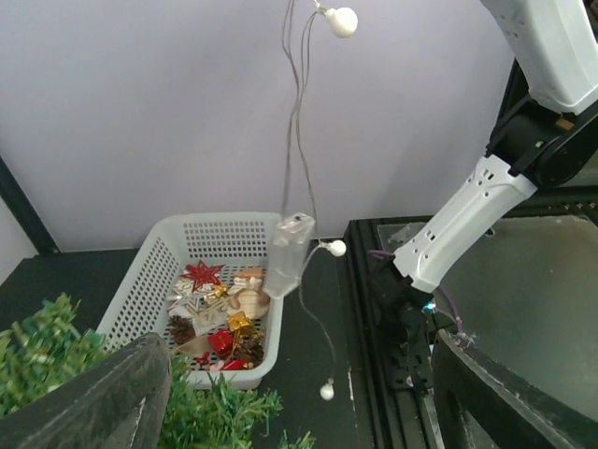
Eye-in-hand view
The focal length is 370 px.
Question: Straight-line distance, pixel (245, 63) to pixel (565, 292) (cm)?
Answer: Approx. 71.5 centimeters

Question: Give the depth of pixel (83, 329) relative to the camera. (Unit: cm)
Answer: Approx. 65.9 centimeters

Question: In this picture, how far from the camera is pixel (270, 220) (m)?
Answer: Approx. 0.729 meters

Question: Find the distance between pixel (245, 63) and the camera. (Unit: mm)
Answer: Approx. 642 millimeters

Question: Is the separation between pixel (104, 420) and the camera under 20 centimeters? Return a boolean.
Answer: True

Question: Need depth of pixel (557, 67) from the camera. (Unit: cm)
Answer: Approx. 35.1 centimeters

